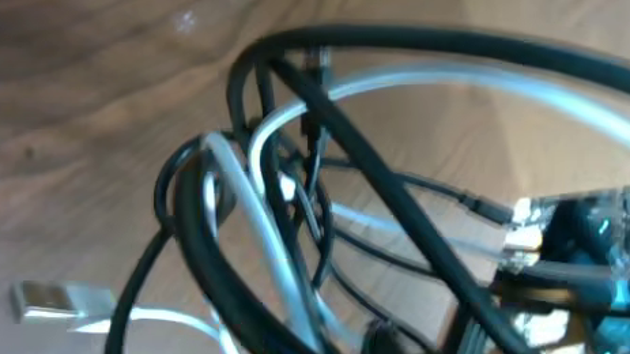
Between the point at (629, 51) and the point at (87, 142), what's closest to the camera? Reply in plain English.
The point at (87, 142) sits closer.
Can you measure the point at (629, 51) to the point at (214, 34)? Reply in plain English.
Approximately 62.4 centimeters.
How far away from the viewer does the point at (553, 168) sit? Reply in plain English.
77.8 centimeters from the camera.
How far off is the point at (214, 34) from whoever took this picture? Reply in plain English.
The camera is 31.9 centimeters from the point at (214, 34).
